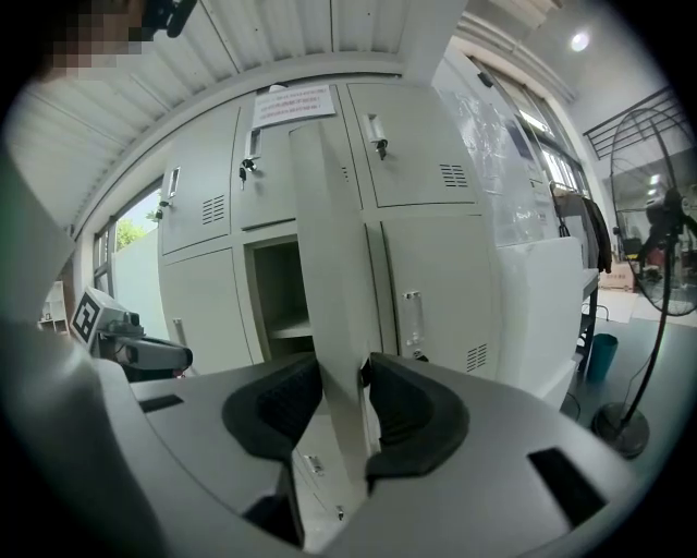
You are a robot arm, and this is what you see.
[request] depth of the spot at [371, 245]
[reply] 31.8 centimeters
[request] depth of the spot at [500, 258]
[reply] 32.8 centimeters
[request] depth of the door near [330, 262]
[reply] 9.2 centimeters
[request] depth of the spot at [437, 207]
[reply] 32.1 centimeters
[request] depth of the spot at [333, 140]
[reply] 31.2 centimeters
[request] depth of the spot at [461, 356]
[reply] 32.1 centimeters
[request] Could you estimate how far the spot at [396, 187] is from the camera?
[reply] 31.9 centimeters
